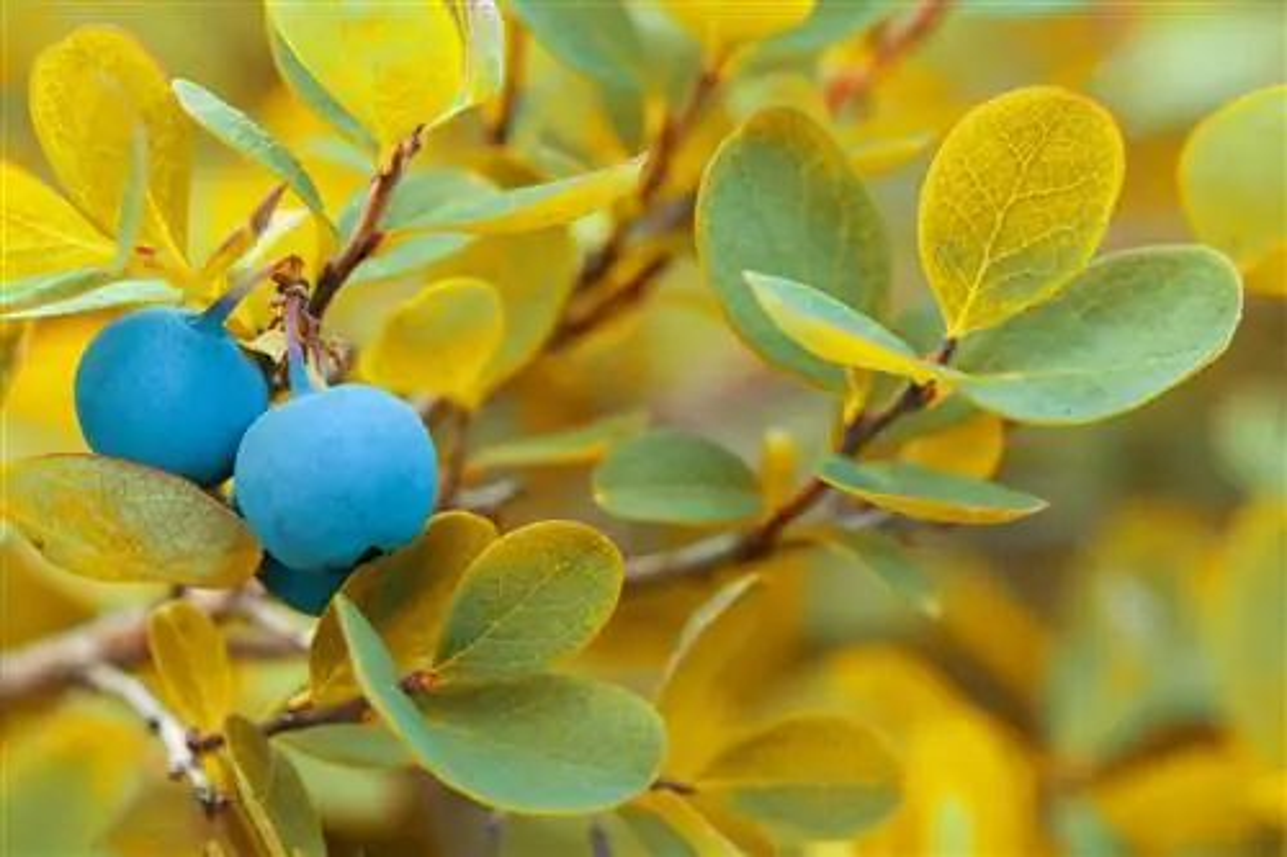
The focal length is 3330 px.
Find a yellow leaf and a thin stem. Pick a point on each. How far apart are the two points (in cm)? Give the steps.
Yellow leaf: at (1018, 204), depth ≈ 14.8 cm
Thin stem: at (366, 225), depth ≈ 14.4 cm
Gap in the image plane ≈ 2.9 cm
Depth gap = 14.8 - 14.4 = 0.4 cm
Total distance = √(gap in the image plane² + depth gap²) = √(2.9² + 0.4²) = 2.9 cm
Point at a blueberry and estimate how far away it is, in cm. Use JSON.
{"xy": [335, 477], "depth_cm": 13.6}
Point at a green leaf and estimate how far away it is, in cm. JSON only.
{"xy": [518, 734], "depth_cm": 14.5}
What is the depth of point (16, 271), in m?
0.15
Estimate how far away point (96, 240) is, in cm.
14.7
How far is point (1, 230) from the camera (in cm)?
14.7
